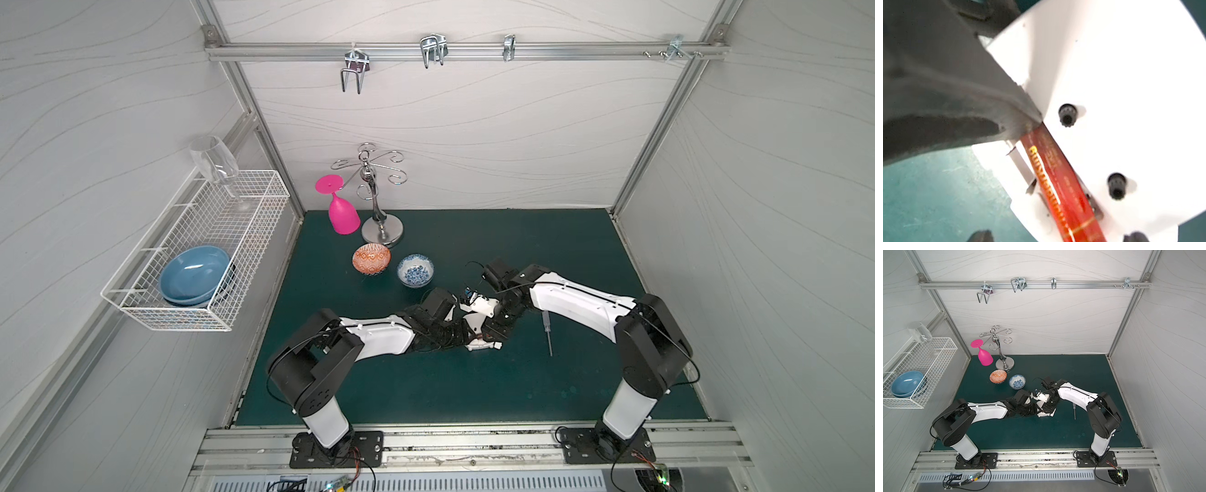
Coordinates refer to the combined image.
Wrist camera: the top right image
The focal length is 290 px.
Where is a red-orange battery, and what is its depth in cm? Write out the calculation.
Position in the image: (1062, 195)
Opposite edges: (1046, 204), (1082, 187)
Span in pixels = sqrt((1082 - 1046)^2 + (204 - 187)^2) = 40 px
Real span: about 1.5 cm
Depth = focal length * real span / span in pixels = 290 * 1.5 / 40 = 10.9 cm
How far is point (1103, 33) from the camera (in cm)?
10.5
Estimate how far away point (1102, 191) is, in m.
0.11
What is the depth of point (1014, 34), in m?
0.11
